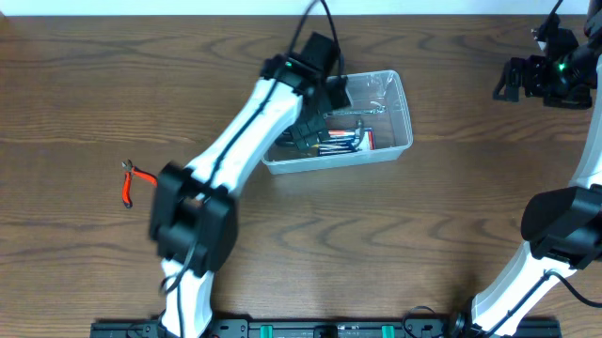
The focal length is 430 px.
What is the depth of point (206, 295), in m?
0.633
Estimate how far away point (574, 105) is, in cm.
66.7
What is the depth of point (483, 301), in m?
0.670
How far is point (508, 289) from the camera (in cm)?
60.2
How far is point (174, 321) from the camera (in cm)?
63.5
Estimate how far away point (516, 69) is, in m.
0.671
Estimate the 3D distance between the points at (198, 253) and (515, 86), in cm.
53.4
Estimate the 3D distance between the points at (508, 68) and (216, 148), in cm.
47.5
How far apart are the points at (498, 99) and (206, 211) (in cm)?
53.1
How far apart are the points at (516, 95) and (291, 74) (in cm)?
36.3
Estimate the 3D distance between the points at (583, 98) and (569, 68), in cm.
7.8
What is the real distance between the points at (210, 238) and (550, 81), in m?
0.540
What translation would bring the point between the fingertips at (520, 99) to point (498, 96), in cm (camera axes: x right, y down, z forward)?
-5.2, 0.0, -2.7
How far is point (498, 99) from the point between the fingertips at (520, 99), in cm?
6.0
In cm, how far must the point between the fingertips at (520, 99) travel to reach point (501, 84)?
6.2
